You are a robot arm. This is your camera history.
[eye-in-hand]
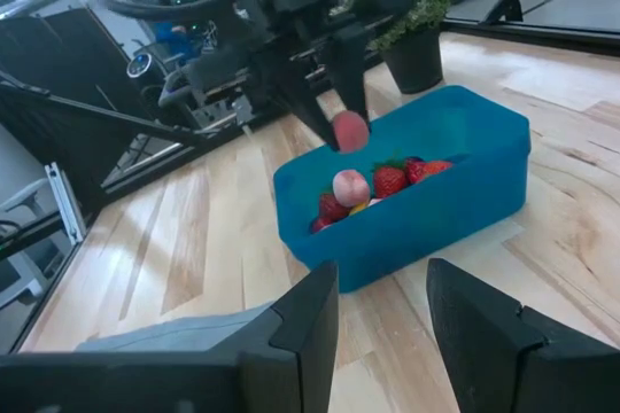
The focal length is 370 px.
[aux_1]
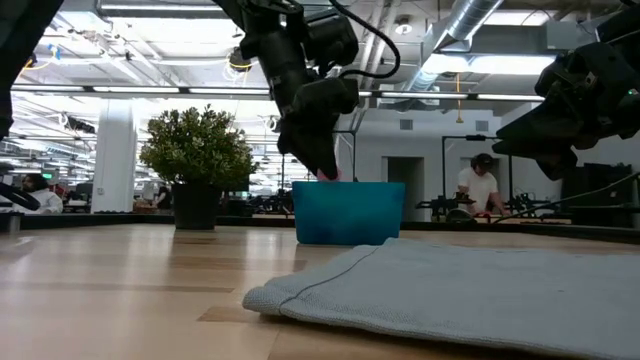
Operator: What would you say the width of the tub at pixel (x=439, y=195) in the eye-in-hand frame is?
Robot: Around 183 millimetres, I'd say.
